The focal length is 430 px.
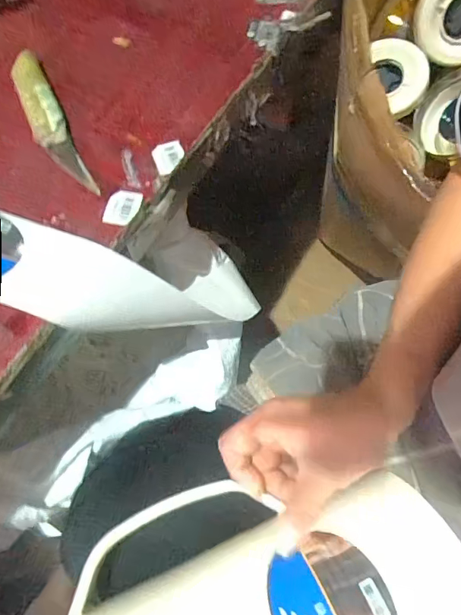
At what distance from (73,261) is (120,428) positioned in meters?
0.192

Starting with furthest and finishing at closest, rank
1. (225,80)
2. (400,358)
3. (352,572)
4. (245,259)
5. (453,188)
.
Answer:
(245,259) → (225,80) → (453,188) → (400,358) → (352,572)

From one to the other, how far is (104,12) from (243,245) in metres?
0.677

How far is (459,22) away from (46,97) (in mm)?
621

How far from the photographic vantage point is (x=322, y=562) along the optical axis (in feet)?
0.875

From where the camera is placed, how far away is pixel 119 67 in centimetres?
43.9

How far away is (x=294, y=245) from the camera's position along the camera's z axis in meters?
1.070

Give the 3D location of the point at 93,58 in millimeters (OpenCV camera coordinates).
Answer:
(-143, -259, 447)

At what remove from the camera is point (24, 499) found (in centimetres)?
41.4

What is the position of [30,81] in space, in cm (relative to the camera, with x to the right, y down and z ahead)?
(-18.6, -21.0, 40.1)

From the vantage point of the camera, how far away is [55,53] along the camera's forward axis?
442 mm

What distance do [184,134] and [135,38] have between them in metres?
0.142

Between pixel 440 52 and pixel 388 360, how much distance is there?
0.612m

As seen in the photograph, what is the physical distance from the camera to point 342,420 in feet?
0.923

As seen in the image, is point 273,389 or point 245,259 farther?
point 245,259

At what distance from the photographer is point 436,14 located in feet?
2.078

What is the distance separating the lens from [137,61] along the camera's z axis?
442 millimetres

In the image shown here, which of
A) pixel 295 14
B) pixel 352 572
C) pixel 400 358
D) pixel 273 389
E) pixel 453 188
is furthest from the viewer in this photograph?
pixel 295 14

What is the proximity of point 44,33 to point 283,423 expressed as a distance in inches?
18.10

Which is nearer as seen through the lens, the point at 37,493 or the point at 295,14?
the point at 37,493

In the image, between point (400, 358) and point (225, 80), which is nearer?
point (400, 358)

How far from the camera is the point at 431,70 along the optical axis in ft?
2.232

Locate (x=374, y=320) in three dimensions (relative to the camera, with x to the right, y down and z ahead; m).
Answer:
(0.136, 0.013, 0.409)
